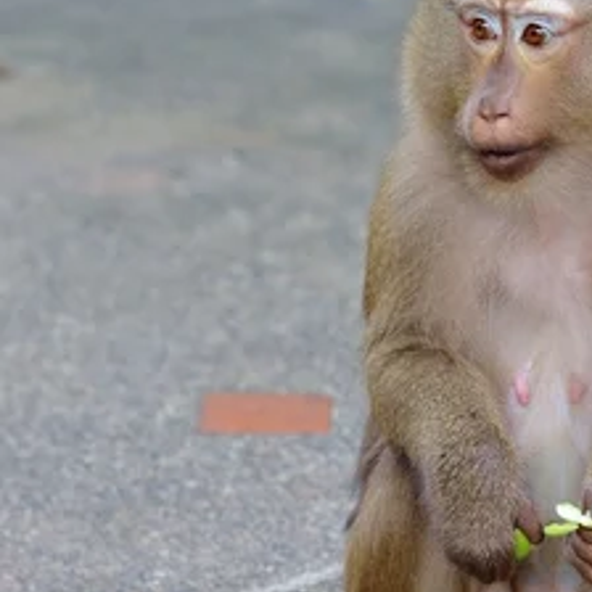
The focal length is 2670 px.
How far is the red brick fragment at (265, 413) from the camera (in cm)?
465.6
